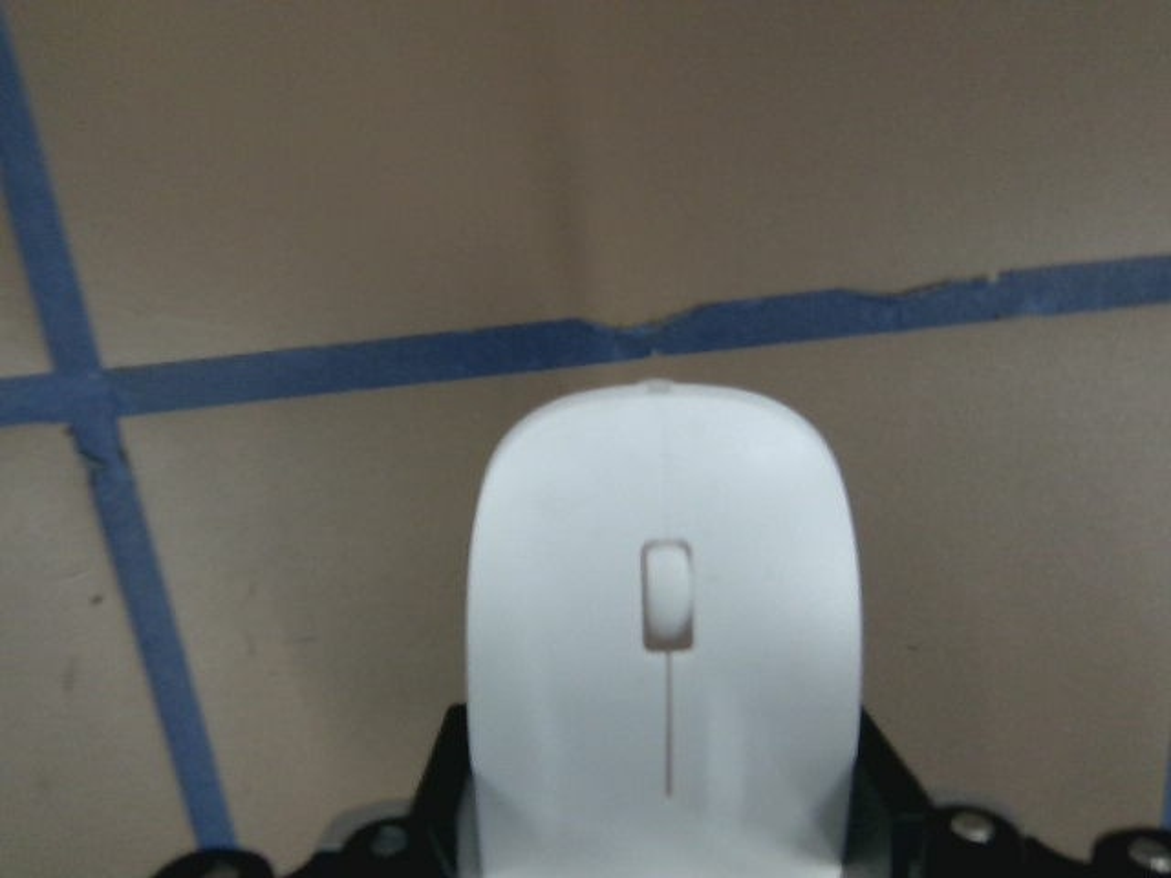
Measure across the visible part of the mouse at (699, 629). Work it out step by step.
Real size ≈ 6.1 cm
Edge pixels: (467, 629), (860, 629)
Size in the image = 860 − 467 = 393 px
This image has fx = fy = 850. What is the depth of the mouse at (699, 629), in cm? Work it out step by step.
Depth = focal length × real size ÷ size in the image = 850 × 6.1 ÷ 393 = 13.2 cm
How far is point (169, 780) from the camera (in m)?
0.20
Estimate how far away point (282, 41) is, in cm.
15.6
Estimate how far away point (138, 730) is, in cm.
19.7
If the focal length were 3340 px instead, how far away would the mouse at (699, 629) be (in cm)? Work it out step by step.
Depth = focal length × real size ÷ size in the image = 3340 × 6.1 ÷ 393 = 51.8 cm
